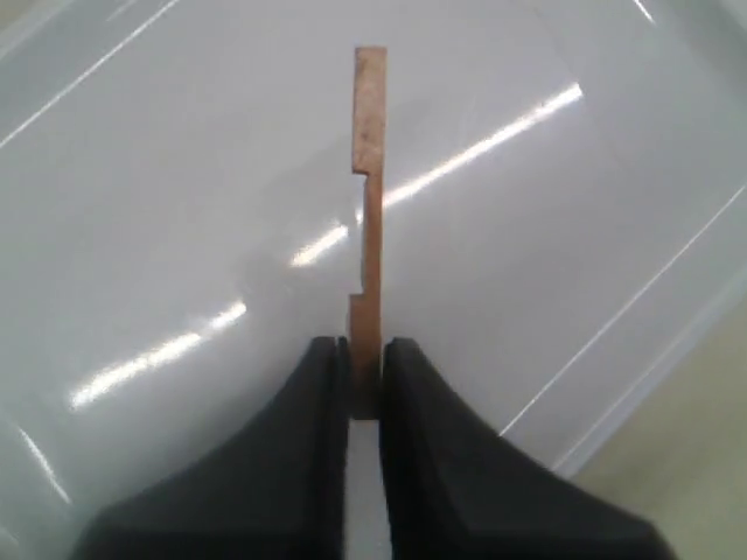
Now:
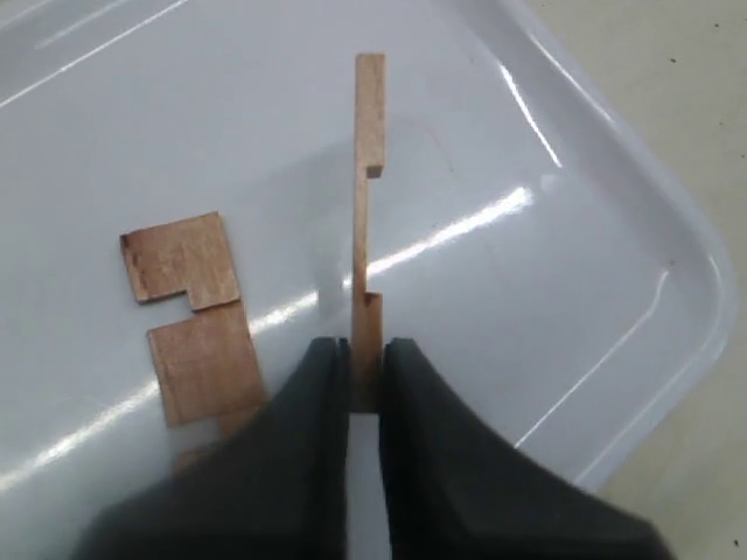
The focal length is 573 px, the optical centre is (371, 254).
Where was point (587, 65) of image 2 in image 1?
out of view
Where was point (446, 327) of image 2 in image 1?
[562, 196]
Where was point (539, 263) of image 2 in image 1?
[649, 130]
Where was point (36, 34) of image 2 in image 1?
out of view
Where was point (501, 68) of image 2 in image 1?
out of view
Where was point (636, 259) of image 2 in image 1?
[743, 121]
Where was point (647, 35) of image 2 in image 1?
out of view
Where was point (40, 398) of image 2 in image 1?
[221, 273]
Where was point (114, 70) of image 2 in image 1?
out of view
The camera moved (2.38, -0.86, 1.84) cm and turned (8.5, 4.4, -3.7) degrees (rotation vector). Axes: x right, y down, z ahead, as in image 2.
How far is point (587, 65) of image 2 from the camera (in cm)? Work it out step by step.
In image 1: out of view, so can't triangulate
Depth ≈ 19.6 cm
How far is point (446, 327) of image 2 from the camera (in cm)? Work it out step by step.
In image 1: (562, 196)
Lens distortion: small
Corrected for the turn = (562, 196) rotated by (-8.5, -4.4, 3.7) degrees = (514, 292)
Shift in x = 514 - 446 = 68 px
Pixels from centre = 514 - 371 = 143 px
Depth = (focal length × move right - pixels from centre × move ahead) / shift = (573 × 2.38 - 143 × 1.84) / 68 = (1363.74 - 263.12) / 68 = 1100.62 / 68 = 16.2 cm
